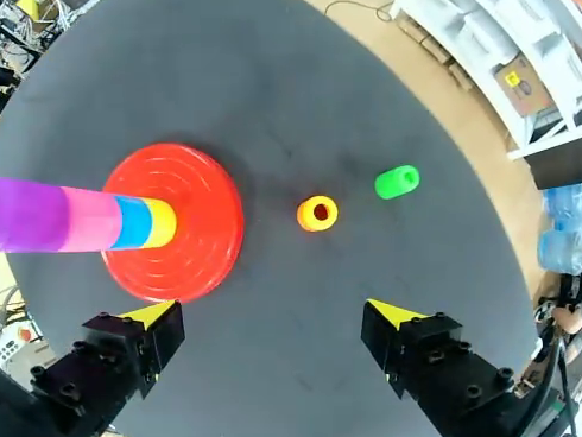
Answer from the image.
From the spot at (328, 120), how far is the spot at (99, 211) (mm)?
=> roughly 238 millimetres
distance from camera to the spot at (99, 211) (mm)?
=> roughly 118 millimetres
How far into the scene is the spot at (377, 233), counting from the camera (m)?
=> roughly 0.260 metres
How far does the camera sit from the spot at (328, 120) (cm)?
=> roughly 26.3 centimetres
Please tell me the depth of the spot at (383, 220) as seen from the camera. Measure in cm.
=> roughly 26.1 centimetres
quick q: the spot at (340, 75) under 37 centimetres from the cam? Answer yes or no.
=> yes
